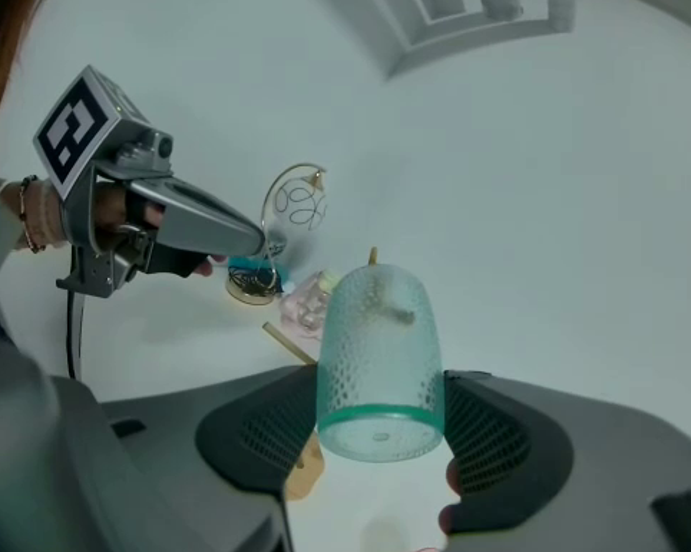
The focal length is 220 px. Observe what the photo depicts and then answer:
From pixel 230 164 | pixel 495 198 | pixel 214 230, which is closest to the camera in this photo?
pixel 214 230

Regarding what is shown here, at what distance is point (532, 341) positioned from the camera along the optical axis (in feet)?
1.19

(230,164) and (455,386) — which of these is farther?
(230,164)

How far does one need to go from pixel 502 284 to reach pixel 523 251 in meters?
0.09

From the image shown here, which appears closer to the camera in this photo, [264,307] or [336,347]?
[336,347]

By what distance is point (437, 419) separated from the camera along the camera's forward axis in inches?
2.98

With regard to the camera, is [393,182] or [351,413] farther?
[393,182]

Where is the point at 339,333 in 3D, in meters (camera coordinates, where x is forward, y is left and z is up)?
(0.097, 0.003, -0.026)

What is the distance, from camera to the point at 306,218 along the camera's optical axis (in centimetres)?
49.1

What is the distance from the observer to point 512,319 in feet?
1.28

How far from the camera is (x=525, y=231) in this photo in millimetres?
373

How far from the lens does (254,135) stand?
0.49 metres

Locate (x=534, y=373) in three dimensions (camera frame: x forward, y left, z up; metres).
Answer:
(0.354, -0.411, -0.229)

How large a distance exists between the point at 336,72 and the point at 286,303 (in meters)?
0.71

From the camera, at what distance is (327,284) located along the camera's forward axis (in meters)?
0.56

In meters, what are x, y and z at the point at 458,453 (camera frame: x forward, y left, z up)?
(0.070, -0.045, -0.077)

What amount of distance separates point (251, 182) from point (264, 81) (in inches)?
10.65

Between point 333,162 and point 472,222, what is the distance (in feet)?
1.62

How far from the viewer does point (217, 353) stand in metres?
0.40

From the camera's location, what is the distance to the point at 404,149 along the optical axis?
553 millimetres

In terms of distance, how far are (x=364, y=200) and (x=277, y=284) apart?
365 millimetres

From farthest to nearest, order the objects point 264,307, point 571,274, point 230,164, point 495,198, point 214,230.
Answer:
point 264,307 → point 230,164 → point 495,198 → point 571,274 → point 214,230

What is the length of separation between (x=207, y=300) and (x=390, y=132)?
2.305 feet
